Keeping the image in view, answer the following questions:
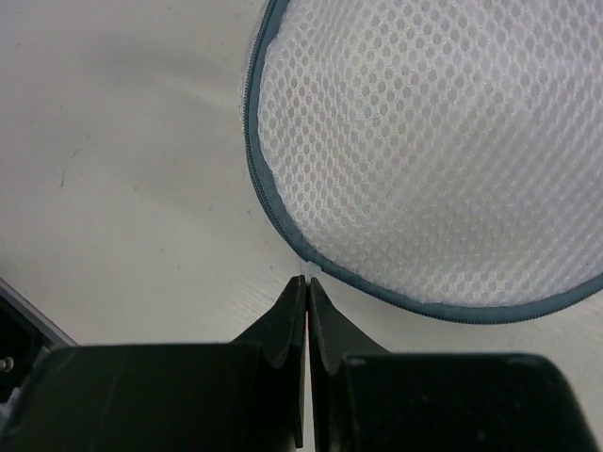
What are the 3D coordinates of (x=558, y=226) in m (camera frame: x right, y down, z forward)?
(0.080, -0.002, 0.118)

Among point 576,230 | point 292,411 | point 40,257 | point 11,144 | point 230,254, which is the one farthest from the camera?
point 11,144

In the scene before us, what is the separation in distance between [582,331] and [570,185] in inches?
5.70

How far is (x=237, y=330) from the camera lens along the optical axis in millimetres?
282

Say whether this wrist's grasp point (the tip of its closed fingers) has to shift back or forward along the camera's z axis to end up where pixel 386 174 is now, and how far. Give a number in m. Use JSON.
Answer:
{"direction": "back", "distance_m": 0.021}

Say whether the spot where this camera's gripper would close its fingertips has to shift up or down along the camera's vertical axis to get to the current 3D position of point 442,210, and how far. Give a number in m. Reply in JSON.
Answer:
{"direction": "up", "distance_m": 0.025}

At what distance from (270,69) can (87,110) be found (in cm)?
33.7

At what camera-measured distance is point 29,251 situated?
37.2 centimetres

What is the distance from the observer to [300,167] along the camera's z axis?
13.8 centimetres

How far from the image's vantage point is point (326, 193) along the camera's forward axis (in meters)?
0.137

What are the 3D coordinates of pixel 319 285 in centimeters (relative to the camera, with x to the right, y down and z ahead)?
(0.4, 1.9, 13.2)

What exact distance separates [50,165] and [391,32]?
1.310 feet

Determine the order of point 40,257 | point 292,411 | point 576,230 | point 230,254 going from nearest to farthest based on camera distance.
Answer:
1. point 292,411
2. point 576,230
3. point 230,254
4. point 40,257

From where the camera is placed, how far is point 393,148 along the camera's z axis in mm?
125

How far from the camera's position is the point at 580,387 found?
20.8cm

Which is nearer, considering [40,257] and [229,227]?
[229,227]

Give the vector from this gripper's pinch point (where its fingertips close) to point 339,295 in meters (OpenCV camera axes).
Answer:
(0.023, 0.027, 0.112)

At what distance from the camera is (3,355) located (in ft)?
1.113

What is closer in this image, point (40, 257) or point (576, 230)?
point (576, 230)

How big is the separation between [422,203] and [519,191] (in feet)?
0.098

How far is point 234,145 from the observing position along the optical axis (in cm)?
31.4

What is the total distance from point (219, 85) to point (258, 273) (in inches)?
6.90

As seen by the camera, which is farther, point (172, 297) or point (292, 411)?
point (172, 297)

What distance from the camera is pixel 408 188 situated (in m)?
0.128

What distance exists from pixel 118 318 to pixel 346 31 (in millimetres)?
302

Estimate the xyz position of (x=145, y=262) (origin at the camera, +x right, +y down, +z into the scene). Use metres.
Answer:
(-0.143, 0.026, 0.322)

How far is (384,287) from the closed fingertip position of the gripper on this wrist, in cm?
3.3
